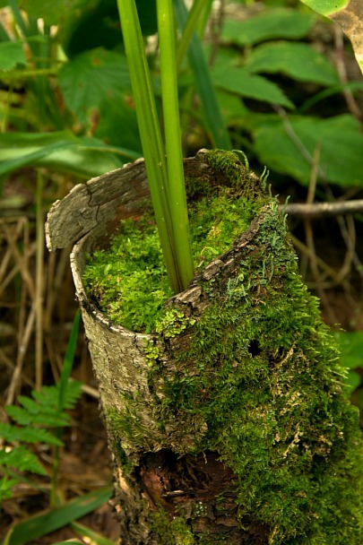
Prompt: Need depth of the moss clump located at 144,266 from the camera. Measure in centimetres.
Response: It's about 51.1 cm away.

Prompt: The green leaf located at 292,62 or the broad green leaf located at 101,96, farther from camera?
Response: The green leaf sits farther back.

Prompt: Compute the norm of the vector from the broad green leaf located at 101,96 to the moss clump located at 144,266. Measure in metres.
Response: That's roughly 0.189 m.

